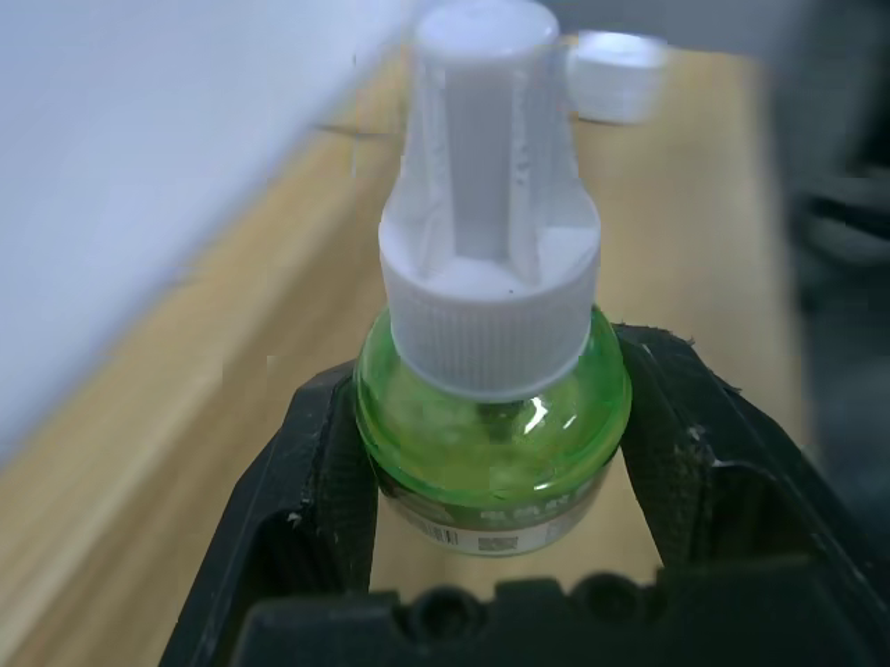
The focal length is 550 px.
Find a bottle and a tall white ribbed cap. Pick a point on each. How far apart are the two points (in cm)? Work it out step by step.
Bottle: at (492, 385), depth ~ 6.6 cm
Tall white ribbed cap: at (490, 228), depth ~ 6.1 cm
Offset across the image ~ 1.8 cm
Depth offset = 6.6 - 6.1 = 0.5 cm
Total distance = sqrt(offset across the image**2 + depth offset**2) = sqrt(1.8**2 + 0.5**2) = 1.9 cm
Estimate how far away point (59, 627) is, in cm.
18.7
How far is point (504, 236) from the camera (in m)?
0.06
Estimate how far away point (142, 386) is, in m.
0.26
